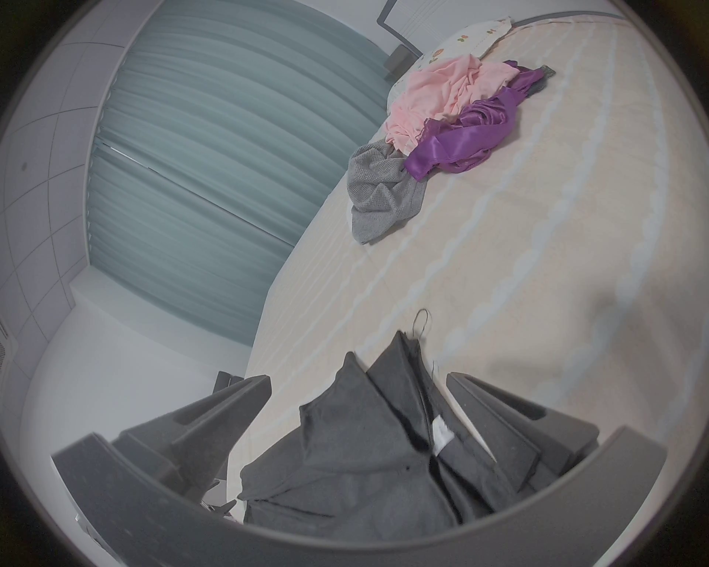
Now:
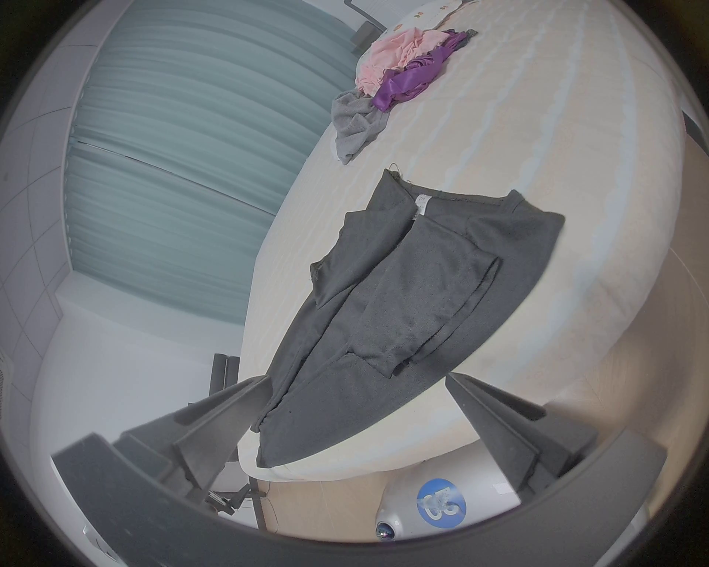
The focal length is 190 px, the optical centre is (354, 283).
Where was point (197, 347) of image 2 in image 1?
[201, 362]
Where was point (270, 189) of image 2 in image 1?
[289, 219]
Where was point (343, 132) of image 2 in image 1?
[361, 208]
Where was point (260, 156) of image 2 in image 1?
[281, 184]
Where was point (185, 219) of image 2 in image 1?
[201, 238]
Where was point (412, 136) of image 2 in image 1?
[461, 269]
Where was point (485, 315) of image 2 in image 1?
out of view
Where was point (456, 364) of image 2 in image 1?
out of view
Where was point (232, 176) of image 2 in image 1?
[251, 202]
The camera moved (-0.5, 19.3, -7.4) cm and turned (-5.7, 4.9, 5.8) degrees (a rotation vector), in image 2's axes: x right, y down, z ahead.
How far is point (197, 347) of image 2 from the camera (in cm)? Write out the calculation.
Match in image 1: (201, 362)
Lens distortion: too large to triangulate
Depth by eye ≈ 181.8 cm
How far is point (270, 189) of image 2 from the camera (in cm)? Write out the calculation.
Match in image 1: (289, 219)
Lens distortion: too large to triangulate
Depth by eye ≈ 145.9 cm
